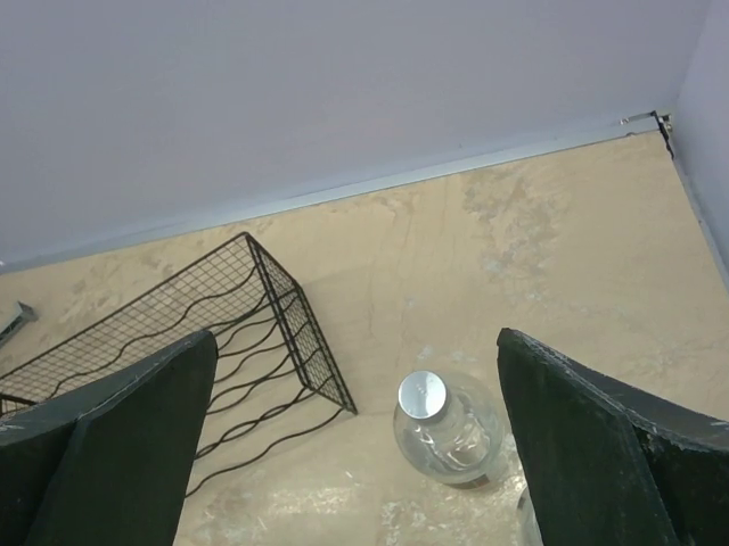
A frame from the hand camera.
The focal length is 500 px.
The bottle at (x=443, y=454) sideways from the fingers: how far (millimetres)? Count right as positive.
70
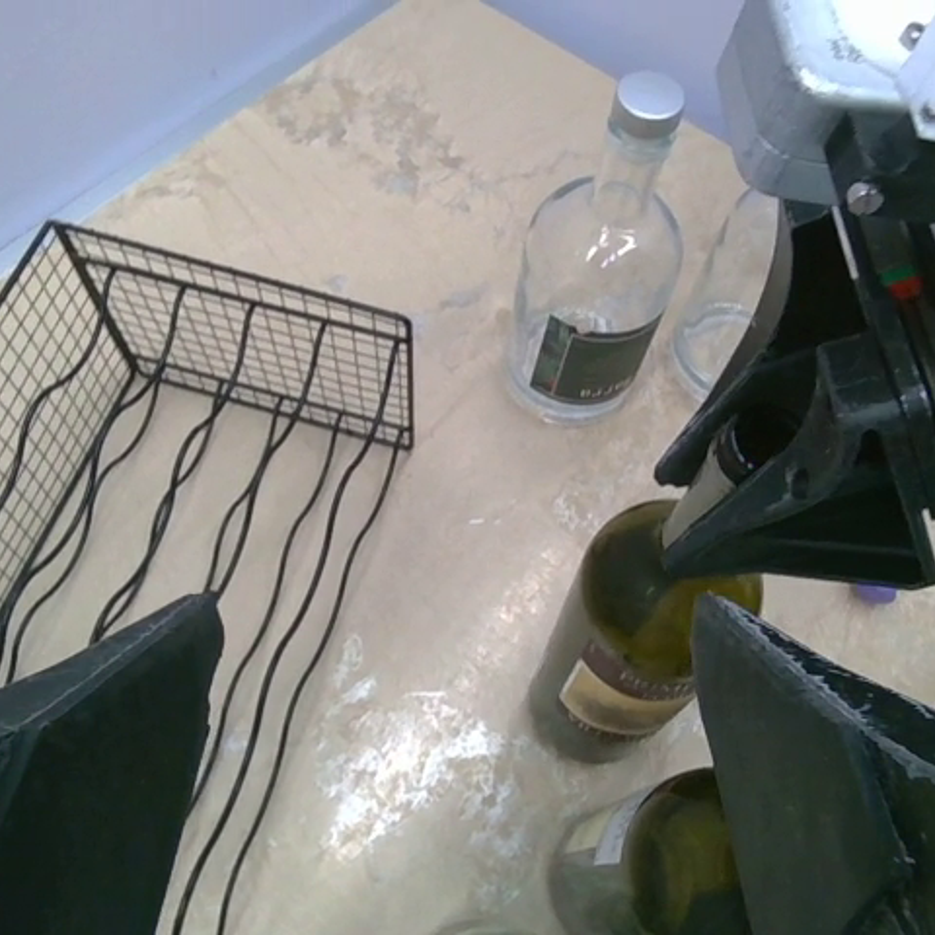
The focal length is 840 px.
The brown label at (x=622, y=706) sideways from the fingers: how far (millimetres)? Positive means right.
62
